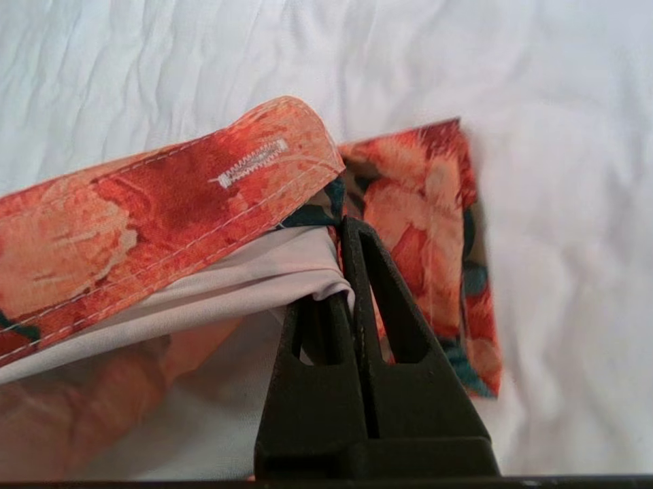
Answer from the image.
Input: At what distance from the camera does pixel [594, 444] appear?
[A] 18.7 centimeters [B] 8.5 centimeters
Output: [A] 18.7 centimeters
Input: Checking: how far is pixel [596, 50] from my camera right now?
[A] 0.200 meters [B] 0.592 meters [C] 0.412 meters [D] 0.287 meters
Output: [A] 0.200 meters
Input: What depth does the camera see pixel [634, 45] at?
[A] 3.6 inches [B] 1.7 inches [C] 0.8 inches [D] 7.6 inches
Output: [D] 7.6 inches
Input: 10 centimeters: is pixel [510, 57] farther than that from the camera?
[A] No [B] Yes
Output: [B] Yes
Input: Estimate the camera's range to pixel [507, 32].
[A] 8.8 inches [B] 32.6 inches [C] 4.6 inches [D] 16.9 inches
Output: [A] 8.8 inches
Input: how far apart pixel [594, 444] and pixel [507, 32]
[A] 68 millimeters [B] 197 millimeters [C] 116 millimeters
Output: [B] 197 millimeters
